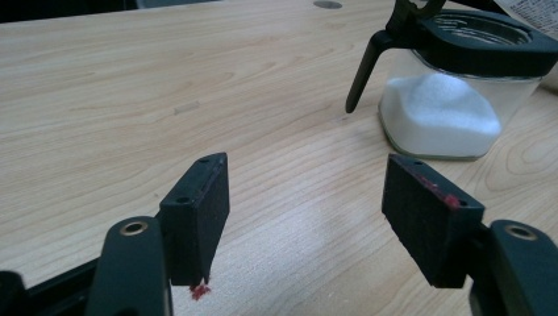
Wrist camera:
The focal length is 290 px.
[request] Depth estimate for the surface at x=490, y=83, please. Answer in a sentence.
[reply] From where the picture was taken, the surface at x=490, y=83 is about 16.6 centimetres away.
[request] Estimate the distance from the camera to the surface at x=182, y=242. Answer in a sentence.
[reply] The camera sees the surface at x=182, y=242 at a depth of 7.0 centimetres.
[request] is the surface at x=312, y=174 more distant from the lens than the surface at x=107, y=210
[reply] yes
[request] At what distance from the camera does the surface at x=338, y=103 appear? Answer in a sentence.
[reply] The surface at x=338, y=103 appears at a camera distance of 25.5 centimetres.
[request] Answer this for the image: the surface at x=5, y=112 closer to the camera than the surface at x=516, y=33?
[reply] no
[request] What is the distance between the surface at x=338, y=103 and the surface at x=107, y=210, measured point to point? Answer in a sentence.
[reply] The 3D distance between the surface at x=338, y=103 and the surface at x=107, y=210 comes to 19.4 centimetres.
